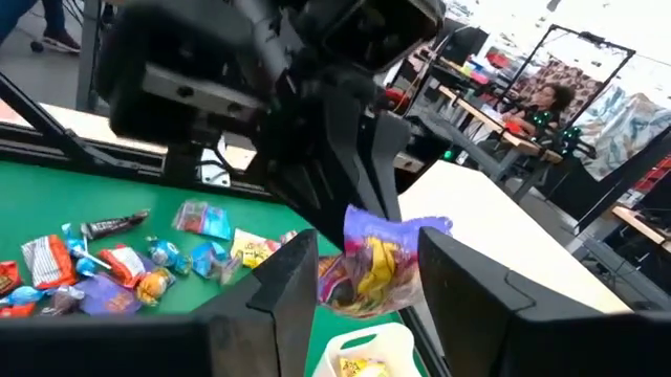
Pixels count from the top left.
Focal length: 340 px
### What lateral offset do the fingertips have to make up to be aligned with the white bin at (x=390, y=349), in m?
Just about 0.061 m right.

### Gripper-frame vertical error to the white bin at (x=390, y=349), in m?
Shift 0.291 m down.

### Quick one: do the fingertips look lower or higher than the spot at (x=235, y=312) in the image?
The fingertips are higher in the image.

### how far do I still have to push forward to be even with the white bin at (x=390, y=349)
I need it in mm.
Close to 239 mm.

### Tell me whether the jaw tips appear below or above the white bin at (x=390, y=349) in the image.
The jaw tips appear above the white bin at (x=390, y=349) in the image.

